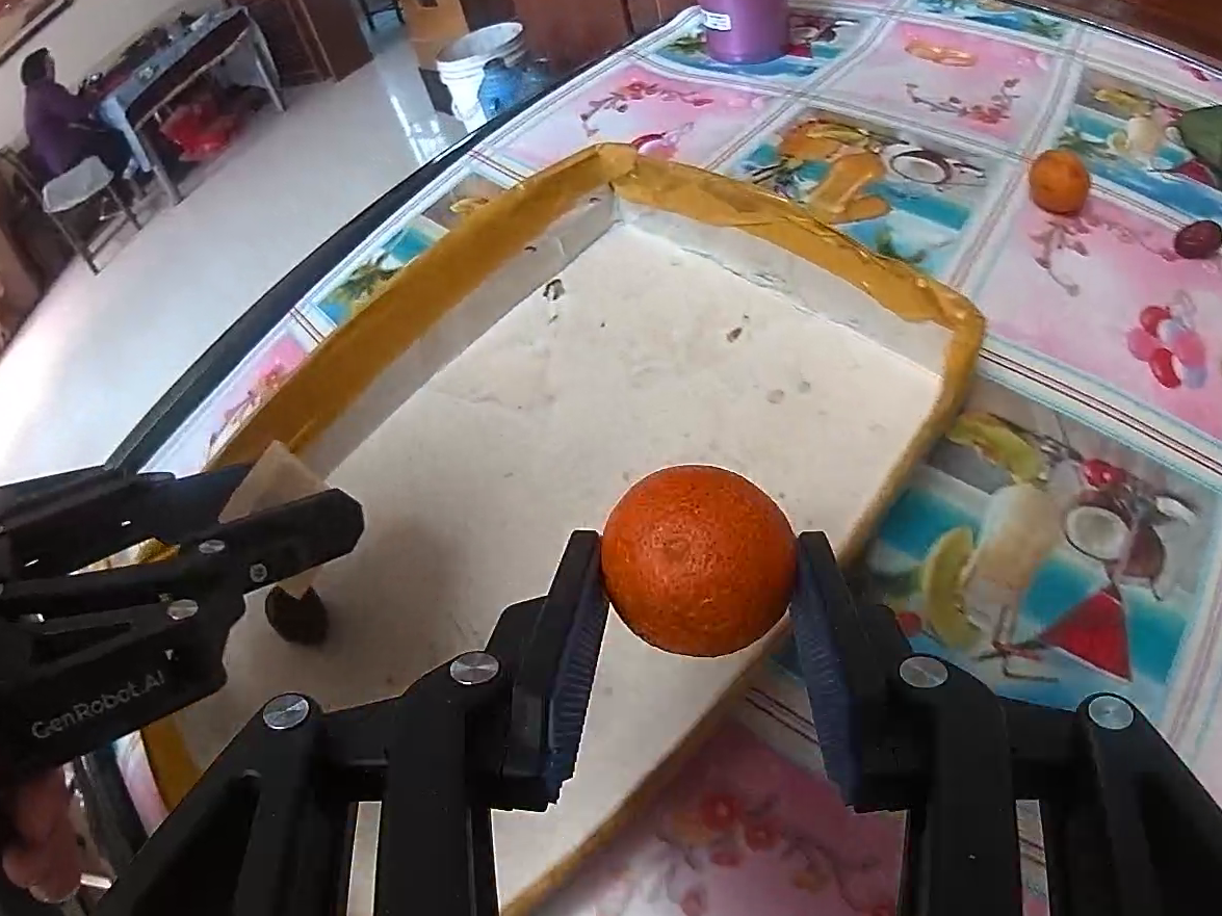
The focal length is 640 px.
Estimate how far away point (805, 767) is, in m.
0.15
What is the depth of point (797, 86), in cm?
37.5
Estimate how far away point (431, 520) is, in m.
0.21
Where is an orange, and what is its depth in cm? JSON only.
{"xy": [698, 550], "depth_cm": 10.1}
